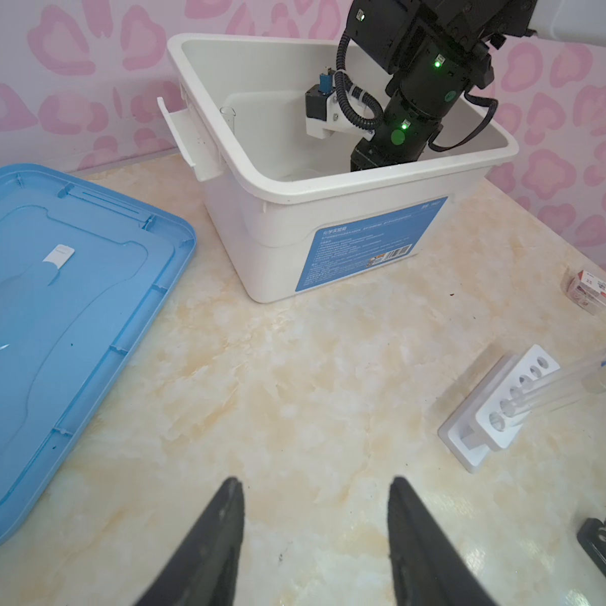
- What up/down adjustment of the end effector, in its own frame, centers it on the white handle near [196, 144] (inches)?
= 2.8 up
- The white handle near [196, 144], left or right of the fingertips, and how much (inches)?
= 3.7 to the left
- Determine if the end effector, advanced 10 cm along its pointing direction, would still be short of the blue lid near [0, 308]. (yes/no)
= Yes.
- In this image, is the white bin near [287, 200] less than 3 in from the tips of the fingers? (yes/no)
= No.
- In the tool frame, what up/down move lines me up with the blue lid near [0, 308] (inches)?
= 2.3 down
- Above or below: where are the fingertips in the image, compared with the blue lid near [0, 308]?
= Below.
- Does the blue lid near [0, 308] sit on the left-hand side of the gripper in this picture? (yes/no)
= Yes.
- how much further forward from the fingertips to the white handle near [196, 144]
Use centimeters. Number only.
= 25.2
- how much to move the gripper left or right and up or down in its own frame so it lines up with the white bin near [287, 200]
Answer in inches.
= 0.6 to the left, 1.6 up
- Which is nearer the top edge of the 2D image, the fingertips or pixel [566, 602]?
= The fingertips.
